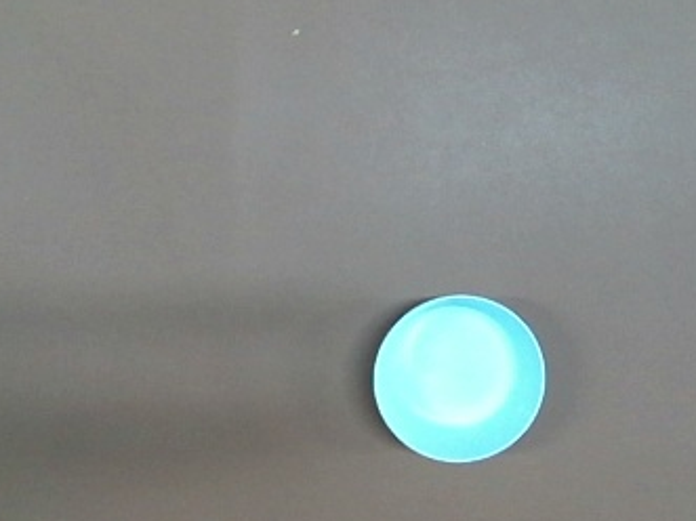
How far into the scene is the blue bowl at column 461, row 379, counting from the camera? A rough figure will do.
Close to 0.60 metres.

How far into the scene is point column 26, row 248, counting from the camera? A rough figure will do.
Close to 0.62 metres.

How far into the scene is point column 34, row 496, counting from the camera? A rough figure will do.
Close to 0.63 metres.

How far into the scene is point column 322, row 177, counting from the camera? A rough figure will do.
Close to 0.61 metres.

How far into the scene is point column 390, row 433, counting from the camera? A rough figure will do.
Close to 0.62 metres.

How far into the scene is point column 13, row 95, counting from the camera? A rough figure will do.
Close to 0.61 metres.

